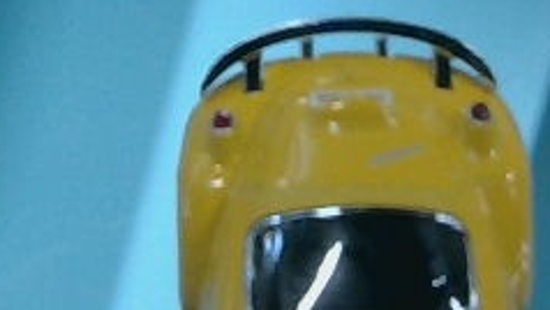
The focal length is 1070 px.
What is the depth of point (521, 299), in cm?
14.6
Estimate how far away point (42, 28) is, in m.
0.281
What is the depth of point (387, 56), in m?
0.157
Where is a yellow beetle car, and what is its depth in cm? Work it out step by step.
Pixel: (354, 183)
Opposite edges: (181, 285), (530, 285)
Span in the image = 530 − 181 = 349 px
Actual span ≈ 4.7 cm
Distance from the camera = focal length × actual span ÷ span in the image = 1070 × 4.7 ÷ 349 = 14.4 cm
